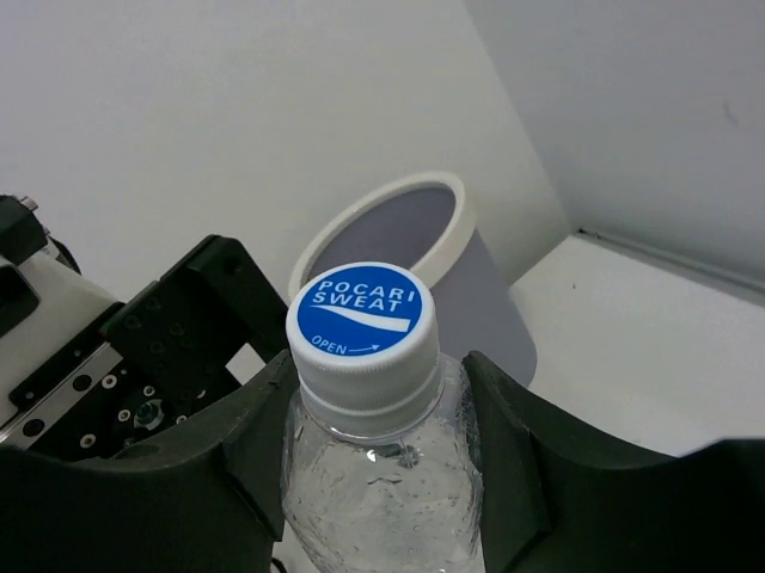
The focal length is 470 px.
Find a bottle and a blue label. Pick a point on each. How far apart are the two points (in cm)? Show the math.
Bottle: at (380, 478), depth ≈ 11.2 cm
Blue label: at (360, 310), depth ≈ 10.3 cm
Offset in the image plane ≈ 4.1 cm
Depth offset = 11.2 - 10.3 = 0.9 cm
Distance = √(offset in the image plane² + depth offset²) = √(4.1² + 0.9²) = 4.2 cm
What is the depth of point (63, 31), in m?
0.56
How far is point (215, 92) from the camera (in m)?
0.64
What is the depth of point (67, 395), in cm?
17.0
